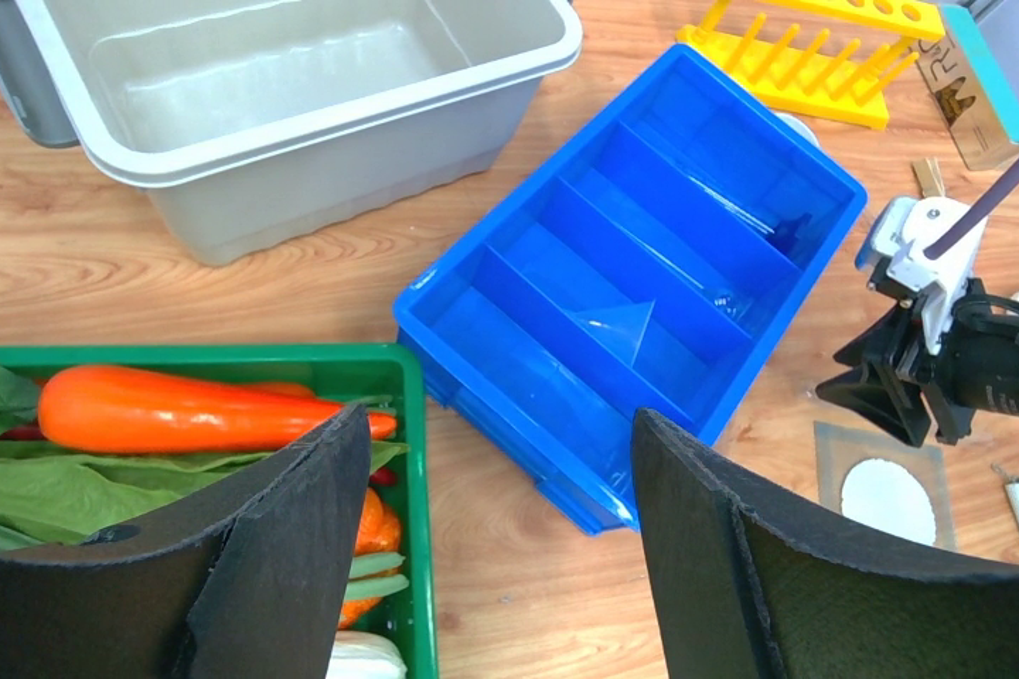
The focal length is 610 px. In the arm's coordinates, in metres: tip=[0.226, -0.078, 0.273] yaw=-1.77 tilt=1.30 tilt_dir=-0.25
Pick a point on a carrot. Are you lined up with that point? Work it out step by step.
Carrot: at (116, 409)
Where the gripper would land, going straight down: (420, 521)
Gap right in the picture ≈ -0.155 m
Gap up in the picture ≈ 0.044 m
Picture right, in the arm's axes = (cos(yaw), sin(yaw)) = (cos(-1.77), sin(-1.77)) = (-0.198, -0.980)
Picture up, in the arm's axes = (-sin(yaw), cos(yaw)) = (0.980, -0.198)
Move = gap right × picture right + gap up × picture up = -0.155 × (-0.198, -0.980) + 0.044 × (0.980, -0.198) = (0.074, 0.143) m
Target = tip + move = (0.226, -0.078) + (0.074, 0.143) = (0.300, 0.065) m
Distance to move = √(0.074² + 0.143²) = 0.161 m
Lined up (within 0.02 m)? 0.161 ≥ 0.02, so no
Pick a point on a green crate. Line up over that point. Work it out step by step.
Green crate: at (350, 371)
Where the gripper would land, going straight down: (420, 521)
Gap right in the picture ≈ -0.046 m
Gap up in the picture ≈ 0.088 m
Picture right, in the arm's axes = (cos(yaw), sin(yaw)) = (cos(-1.77), sin(-1.77)) = (-0.198, -0.980)
Picture up, in the arm's axes = (-sin(yaw), cos(yaw)) = (0.980, -0.198)
Move = gap right × picture right + gap up × picture up = -0.046 × (-0.198, -0.980) + 0.088 × (0.980, -0.198) = (0.095, 0.028) m
Target = tip + move = (0.226, -0.078) + (0.095, 0.028) = (0.321, -0.050) m
Distance to move = √(0.095² + 0.028²) = 0.099 m
Lined up before the move (within 0.02 m)? 0.099 ≥ 0.02, so no
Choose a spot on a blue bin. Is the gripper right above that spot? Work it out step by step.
Blue bin: at (607, 303)
Where the gripper would land, going straight down: (420, 521)
Gap right in the picture ≈ 0.140 m
Gap up in the picture ≈ 0.178 m
Picture right, in the arm's axes = (cos(yaw), sin(yaw)) = (cos(-1.77), sin(-1.77)) = (-0.198, -0.980)
Picture up, in the arm's axes = (-sin(yaw), cos(yaw)) = (0.980, -0.198)
Move = gap right × picture right + gap up × picture up = 0.140 × (-0.198, -0.980) + 0.178 × (0.980, -0.198) = (0.147, -0.172) m
Target = tip + move = (0.226, -0.078) + (0.147, -0.172) = (0.373, -0.250) m
Distance to move = √(0.147² + (-0.172)²) = 0.226 m
Lined up (within 0.02 m)? 0.226 ≥ 0.02, so no
